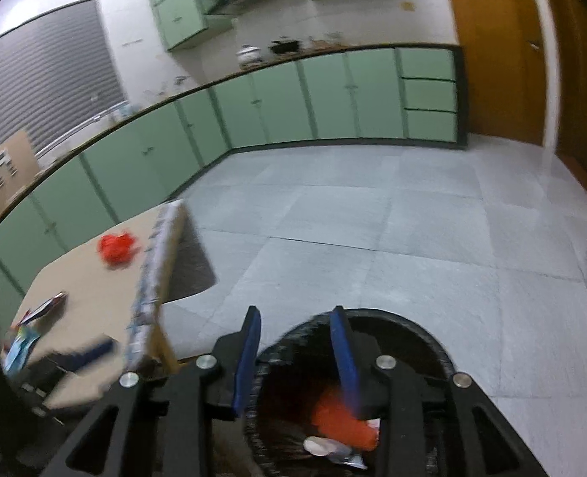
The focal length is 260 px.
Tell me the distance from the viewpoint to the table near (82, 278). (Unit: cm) Looks like 36.1 cm.
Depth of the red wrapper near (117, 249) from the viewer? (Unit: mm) Somewhere near 349 mm.
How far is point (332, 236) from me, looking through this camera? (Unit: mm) Roughly 1084 mm.
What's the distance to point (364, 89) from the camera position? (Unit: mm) Looks like 1541 mm.
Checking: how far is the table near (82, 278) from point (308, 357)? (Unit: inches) Estimated: 17.6 in.
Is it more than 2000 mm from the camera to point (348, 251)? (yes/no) no
